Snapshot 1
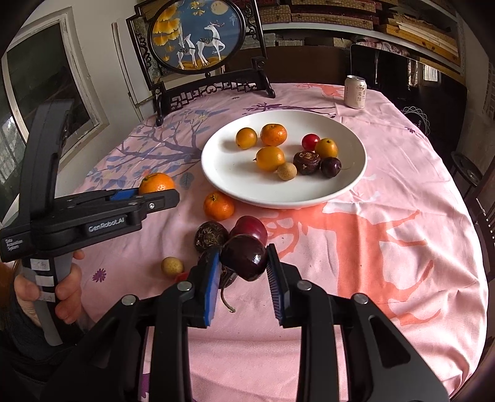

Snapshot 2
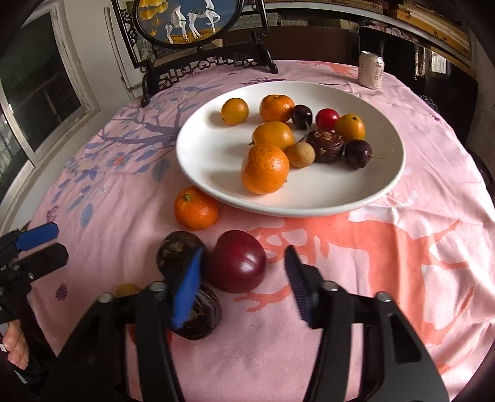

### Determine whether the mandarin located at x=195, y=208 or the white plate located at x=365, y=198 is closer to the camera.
the white plate

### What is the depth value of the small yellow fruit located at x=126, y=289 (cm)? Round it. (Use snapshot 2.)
roughly 11 cm

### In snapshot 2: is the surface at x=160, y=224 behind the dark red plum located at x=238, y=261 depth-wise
yes

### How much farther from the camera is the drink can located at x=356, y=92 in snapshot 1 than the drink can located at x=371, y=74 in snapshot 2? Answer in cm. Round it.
9 cm

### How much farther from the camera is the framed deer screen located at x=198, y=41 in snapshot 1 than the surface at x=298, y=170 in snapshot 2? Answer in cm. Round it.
24 cm

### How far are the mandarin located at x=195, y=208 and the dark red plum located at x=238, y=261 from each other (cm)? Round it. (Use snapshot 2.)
roughly 6 cm

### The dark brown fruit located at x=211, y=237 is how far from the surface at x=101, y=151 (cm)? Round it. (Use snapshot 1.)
roughly 135 cm

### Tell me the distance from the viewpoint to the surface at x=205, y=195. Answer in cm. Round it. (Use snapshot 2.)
roughly 15 cm

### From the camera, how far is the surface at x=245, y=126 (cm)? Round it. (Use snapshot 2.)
roughly 24 cm

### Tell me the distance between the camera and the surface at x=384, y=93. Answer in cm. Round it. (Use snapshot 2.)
roughly 27 cm

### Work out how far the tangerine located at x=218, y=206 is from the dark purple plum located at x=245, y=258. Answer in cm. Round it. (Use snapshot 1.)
roughly 12 cm

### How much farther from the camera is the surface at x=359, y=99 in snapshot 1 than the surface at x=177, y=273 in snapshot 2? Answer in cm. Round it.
31 cm

